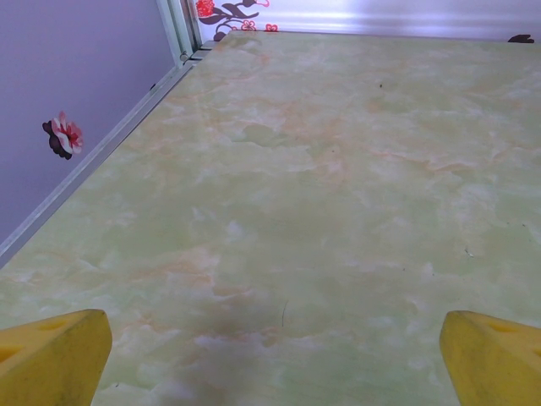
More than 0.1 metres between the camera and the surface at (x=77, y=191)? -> Yes
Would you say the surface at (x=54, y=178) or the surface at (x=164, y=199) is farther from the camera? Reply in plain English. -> For the surface at (x=54, y=178) versus the surface at (x=164, y=199), the deeper object is the surface at (x=54, y=178).
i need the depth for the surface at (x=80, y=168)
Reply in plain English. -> Along the camera's viewing axis, the surface at (x=80, y=168) is 0.330 metres out.
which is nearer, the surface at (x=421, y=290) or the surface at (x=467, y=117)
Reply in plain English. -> Of the surface at (x=467, y=117) and the surface at (x=421, y=290), the one nearer the lens is the surface at (x=421, y=290).
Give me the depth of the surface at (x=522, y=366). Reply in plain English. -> The distance from the camera to the surface at (x=522, y=366) is 0.065 metres.
